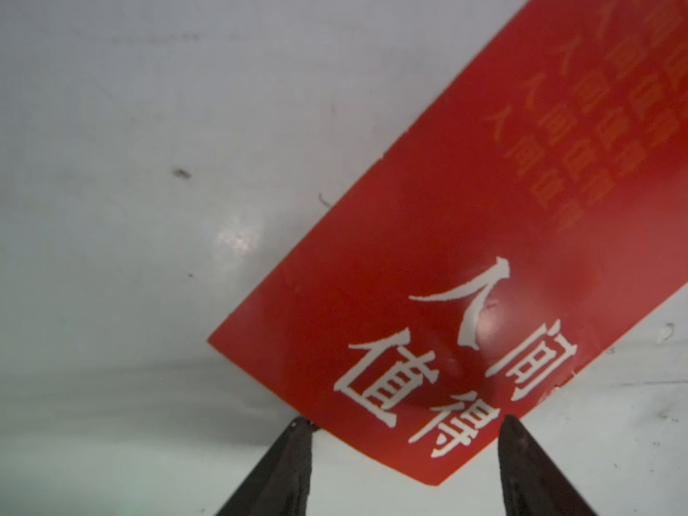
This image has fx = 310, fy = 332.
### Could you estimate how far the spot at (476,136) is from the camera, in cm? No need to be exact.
7 cm

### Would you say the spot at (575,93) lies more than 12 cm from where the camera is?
no

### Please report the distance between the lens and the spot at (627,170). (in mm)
67 mm

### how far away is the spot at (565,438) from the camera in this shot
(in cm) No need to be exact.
11 cm

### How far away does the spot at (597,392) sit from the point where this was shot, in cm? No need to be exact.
10 cm

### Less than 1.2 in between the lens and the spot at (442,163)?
no

